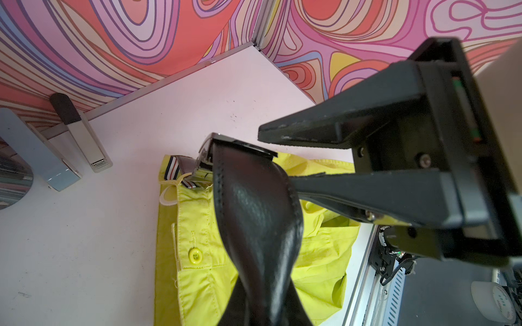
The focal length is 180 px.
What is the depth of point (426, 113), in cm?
8.3
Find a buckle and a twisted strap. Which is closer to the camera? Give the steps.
Buckle: pixel (227, 141), depth ≈ 10.1 cm
Twisted strap: pixel (254, 220), depth ≈ 7.4 cm
Depths: 7.4 < 10.1
Answer: twisted strap
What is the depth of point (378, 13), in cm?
51.1
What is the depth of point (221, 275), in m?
0.230
